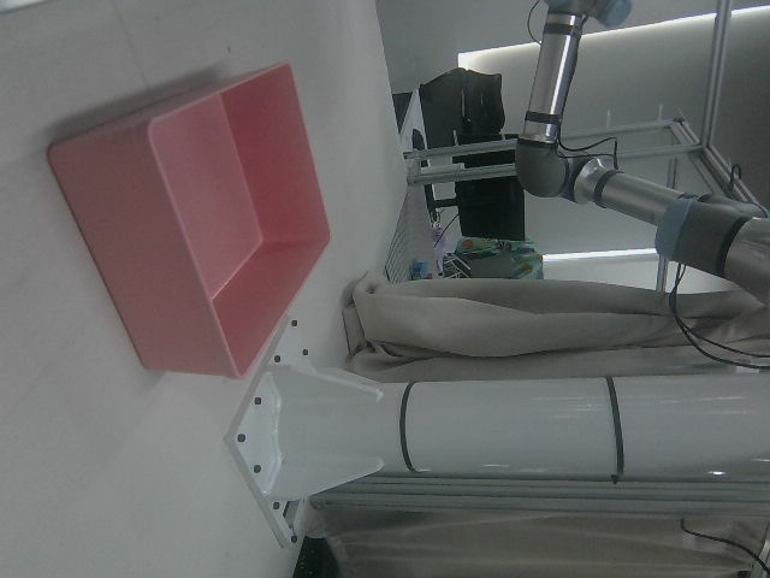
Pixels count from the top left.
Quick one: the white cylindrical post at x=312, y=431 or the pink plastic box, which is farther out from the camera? The white cylindrical post.
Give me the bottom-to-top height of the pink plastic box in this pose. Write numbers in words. Ninety-nine millimetres.
